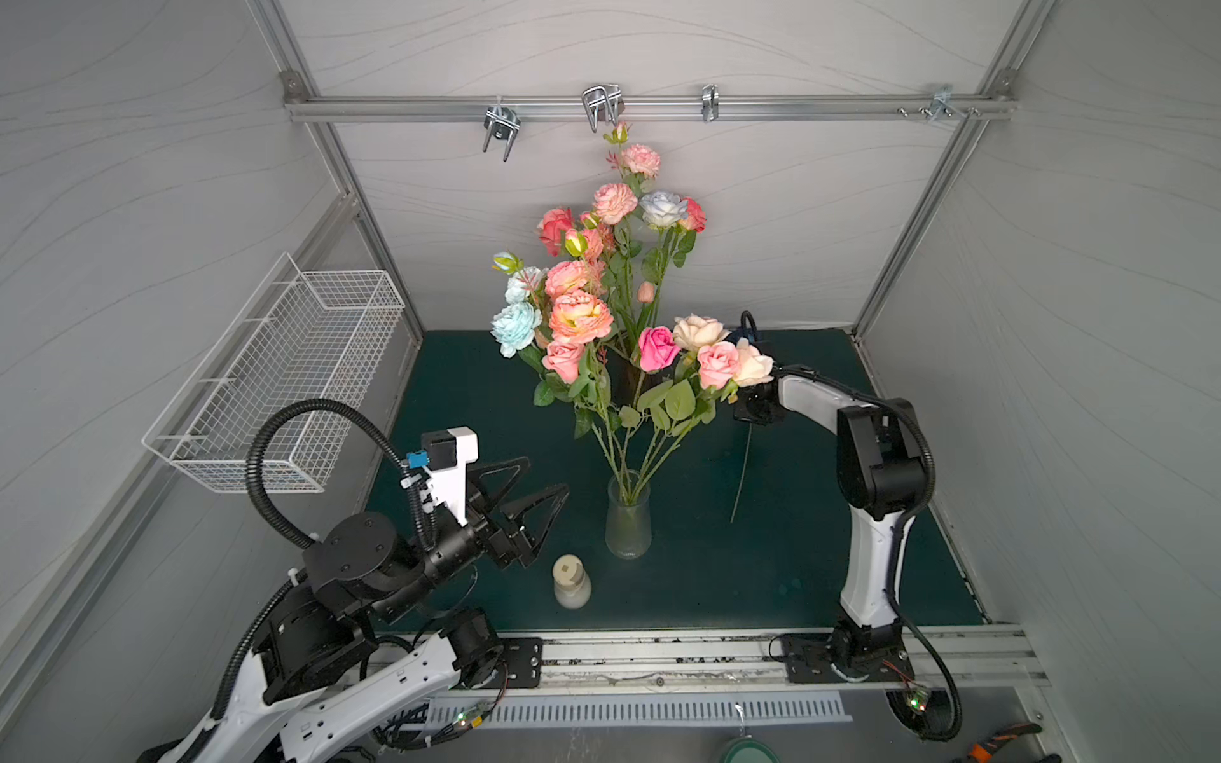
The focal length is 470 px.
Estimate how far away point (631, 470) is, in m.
0.745
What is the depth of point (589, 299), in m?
0.576
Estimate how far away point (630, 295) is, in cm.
89.0
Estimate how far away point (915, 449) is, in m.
0.581
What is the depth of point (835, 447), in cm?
61.1
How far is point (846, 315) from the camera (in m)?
1.255
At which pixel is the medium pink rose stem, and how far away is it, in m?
(568, 378), 0.608 m
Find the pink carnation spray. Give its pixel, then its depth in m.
(599, 238), 0.802 m
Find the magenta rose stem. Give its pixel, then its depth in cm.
(659, 348), 58.3 cm
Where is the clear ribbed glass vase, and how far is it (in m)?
(627, 535), 0.887 m
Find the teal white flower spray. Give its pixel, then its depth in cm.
(515, 328), 59.6 cm
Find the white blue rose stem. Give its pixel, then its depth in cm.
(661, 210), 77.4 cm
